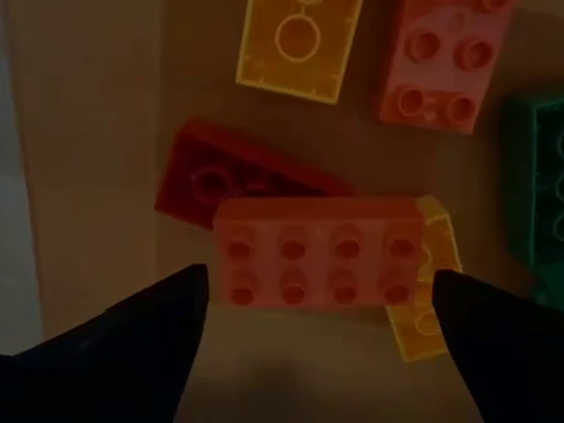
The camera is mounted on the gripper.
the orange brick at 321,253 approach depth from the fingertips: 0.9 centimeters
